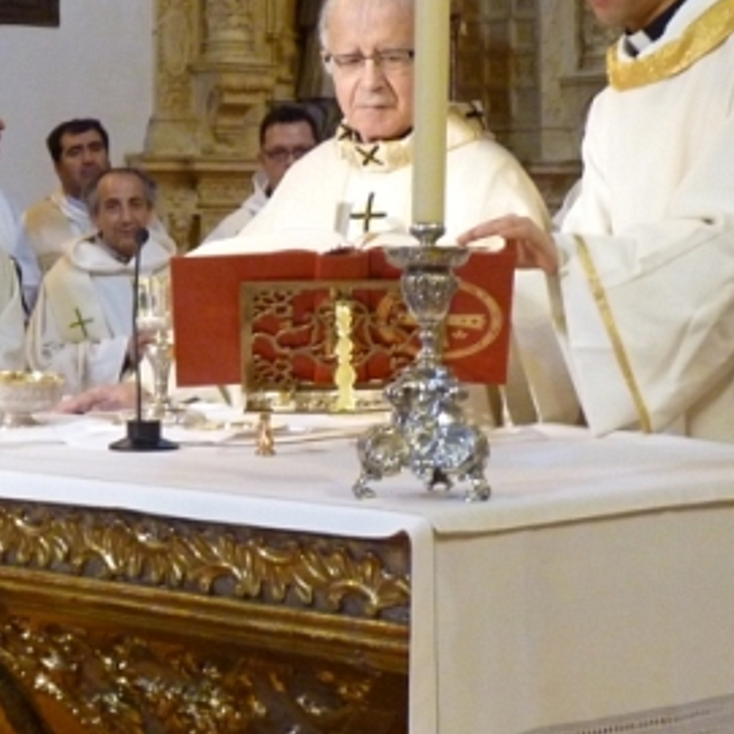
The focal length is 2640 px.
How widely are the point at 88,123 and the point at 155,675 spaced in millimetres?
5448

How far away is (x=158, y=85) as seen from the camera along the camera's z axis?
460 inches

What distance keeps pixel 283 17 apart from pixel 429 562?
9838 millimetres

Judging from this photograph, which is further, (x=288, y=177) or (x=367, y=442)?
(x=288, y=177)

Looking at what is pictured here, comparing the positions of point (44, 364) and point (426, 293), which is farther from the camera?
point (44, 364)

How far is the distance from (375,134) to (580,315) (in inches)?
27.2

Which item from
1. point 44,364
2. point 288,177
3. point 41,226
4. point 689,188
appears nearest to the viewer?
point 689,188

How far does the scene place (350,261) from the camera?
3.69 m

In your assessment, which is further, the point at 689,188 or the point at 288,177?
the point at 288,177

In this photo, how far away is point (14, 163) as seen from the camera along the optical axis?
1107cm

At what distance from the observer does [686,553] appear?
131 inches

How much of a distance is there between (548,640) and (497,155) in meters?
1.53

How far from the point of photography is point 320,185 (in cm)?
472

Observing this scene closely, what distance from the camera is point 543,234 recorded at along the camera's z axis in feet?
12.1

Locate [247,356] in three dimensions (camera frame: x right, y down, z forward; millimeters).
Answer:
(-165, -15, 3666)

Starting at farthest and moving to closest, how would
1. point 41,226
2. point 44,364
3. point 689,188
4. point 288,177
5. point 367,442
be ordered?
point 41,226 → point 44,364 → point 288,177 → point 689,188 → point 367,442

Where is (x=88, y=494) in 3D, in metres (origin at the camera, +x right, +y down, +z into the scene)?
(-0.36, 0.16, 3.40)

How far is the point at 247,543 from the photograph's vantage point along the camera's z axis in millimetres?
3223

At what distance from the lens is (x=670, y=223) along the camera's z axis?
3.87 meters

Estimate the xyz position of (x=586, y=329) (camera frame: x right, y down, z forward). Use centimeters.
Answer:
(32, -5, 383)

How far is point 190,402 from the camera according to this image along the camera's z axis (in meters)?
4.48

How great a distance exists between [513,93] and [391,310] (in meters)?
9.78

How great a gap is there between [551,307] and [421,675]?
41.4 inches
